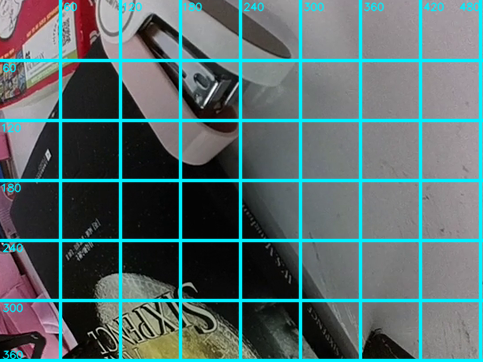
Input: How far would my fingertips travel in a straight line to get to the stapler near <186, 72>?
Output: approximately 3.6 in
